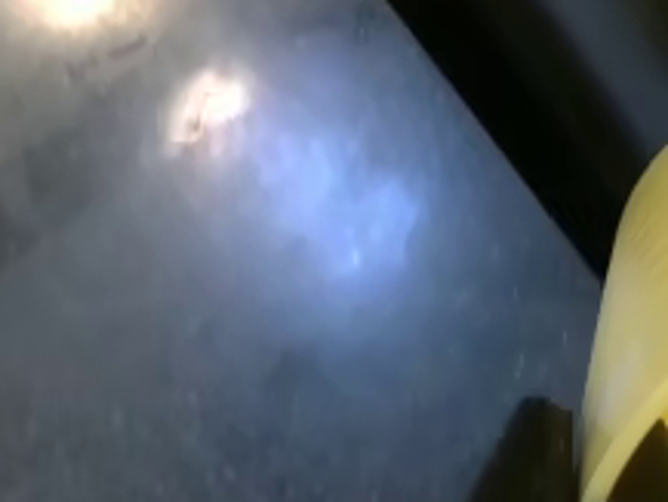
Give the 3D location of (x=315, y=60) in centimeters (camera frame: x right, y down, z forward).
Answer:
(-0.3, -3.9, 20.5)

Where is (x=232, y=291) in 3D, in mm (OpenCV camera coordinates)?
(-21, 8, 228)

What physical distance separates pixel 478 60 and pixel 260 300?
0.07m

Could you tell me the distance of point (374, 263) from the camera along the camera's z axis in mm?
225

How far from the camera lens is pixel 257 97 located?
0.21 m

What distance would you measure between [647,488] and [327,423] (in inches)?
6.56

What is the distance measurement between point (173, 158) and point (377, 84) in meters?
0.04

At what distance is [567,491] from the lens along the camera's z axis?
81 millimetres

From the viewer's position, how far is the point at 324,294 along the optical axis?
0.748ft

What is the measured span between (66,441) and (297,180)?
0.08 m

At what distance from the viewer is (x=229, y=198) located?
219 mm

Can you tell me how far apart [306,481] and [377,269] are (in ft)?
0.19

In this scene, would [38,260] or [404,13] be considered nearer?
[404,13]

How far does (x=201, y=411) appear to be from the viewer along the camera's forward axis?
0.793 ft

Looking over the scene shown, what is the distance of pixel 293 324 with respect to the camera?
0.760 ft

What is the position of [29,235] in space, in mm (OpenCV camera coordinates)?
(-62, -4, 224)

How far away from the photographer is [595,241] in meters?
0.22

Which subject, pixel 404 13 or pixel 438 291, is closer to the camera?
pixel 404 13

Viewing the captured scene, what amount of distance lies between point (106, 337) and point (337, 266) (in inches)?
2.07

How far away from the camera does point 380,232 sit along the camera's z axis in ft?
0.73
